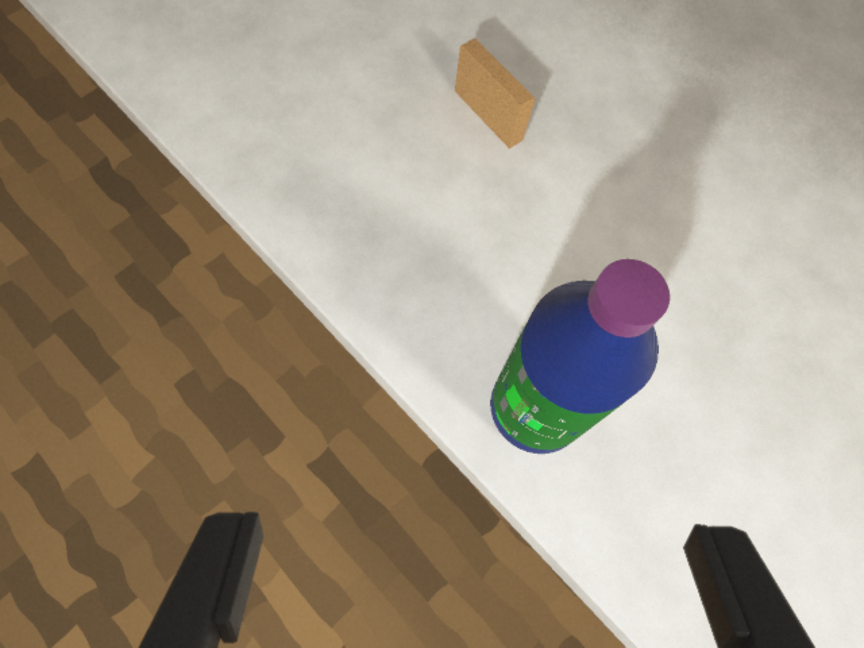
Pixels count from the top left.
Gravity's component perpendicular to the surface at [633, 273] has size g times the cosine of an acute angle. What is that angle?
0°.

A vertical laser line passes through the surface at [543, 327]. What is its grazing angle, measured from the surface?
28°.

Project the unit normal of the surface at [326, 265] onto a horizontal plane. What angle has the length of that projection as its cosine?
90°.

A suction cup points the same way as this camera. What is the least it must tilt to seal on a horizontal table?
23°.

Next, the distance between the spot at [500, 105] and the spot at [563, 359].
267 mm.

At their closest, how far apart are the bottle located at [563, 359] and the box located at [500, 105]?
181 mm.

